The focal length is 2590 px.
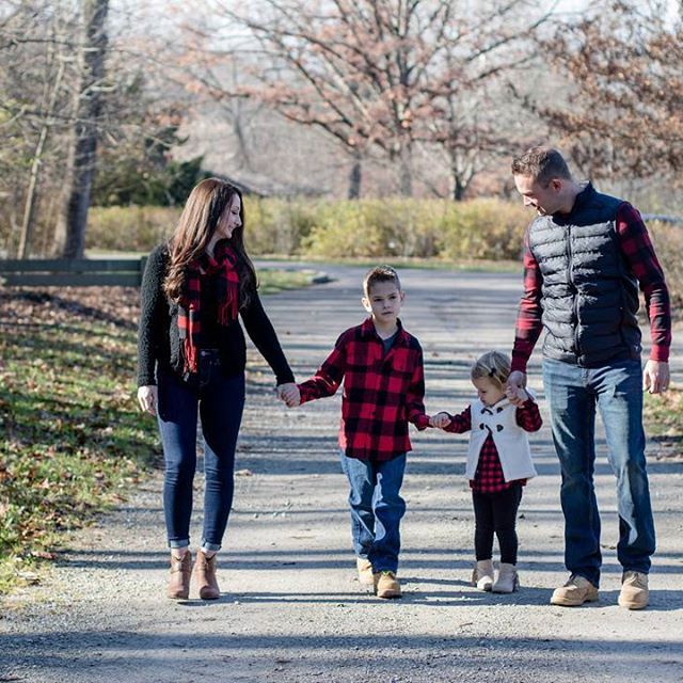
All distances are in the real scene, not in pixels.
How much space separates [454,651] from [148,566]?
3.39m

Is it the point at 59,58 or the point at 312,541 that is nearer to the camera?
the point at 312,541

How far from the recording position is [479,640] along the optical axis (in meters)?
10.1

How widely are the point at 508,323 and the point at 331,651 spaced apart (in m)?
30.7

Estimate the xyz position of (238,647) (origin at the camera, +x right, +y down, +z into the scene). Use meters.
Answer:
(-0.39, 1.17, 9.91)

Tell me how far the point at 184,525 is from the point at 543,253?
1.99 m

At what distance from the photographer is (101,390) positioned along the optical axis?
81.1ft

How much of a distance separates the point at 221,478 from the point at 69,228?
137 feet

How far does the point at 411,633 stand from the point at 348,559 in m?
2.75

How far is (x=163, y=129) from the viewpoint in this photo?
150 feet

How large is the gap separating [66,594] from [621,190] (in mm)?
35028

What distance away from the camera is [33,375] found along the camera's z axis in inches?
1016

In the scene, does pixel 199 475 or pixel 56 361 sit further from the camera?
pixel 56 361

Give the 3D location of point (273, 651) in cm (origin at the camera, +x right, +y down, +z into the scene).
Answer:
(-26, 117, 977)

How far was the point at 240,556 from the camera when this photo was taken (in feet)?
43.6

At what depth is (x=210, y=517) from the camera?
1155cm

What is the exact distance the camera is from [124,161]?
6940 cm

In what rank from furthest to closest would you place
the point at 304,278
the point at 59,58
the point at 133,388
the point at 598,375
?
the point at 304,278, the point at 59,58, the point at 133,388, the point at 598,375

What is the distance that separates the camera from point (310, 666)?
30.8ft

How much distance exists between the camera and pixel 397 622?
1064 cm

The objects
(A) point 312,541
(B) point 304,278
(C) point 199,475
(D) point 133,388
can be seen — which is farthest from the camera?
(B) point 304,278

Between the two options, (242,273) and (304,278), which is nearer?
(242,273)

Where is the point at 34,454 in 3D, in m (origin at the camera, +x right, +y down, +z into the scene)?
(-2.16, 0.79, 18.24)
